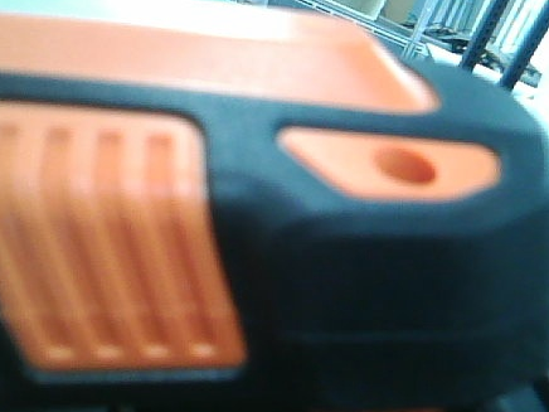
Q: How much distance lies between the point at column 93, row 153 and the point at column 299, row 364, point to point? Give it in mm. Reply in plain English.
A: I get 25 millimetres.
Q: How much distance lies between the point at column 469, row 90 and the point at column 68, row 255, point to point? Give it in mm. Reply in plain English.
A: I get 43 millimetres.
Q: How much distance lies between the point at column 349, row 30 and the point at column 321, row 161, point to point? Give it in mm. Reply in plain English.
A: I get 29 millimetres.
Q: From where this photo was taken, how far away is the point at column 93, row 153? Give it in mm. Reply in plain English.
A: Estimated at 53 millimetres.
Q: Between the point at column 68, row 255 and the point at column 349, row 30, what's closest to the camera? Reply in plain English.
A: The point at column 68, row 255 is the nearer one.
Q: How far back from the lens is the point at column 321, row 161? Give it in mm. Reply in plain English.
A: I'd estimate 54 millimetres.
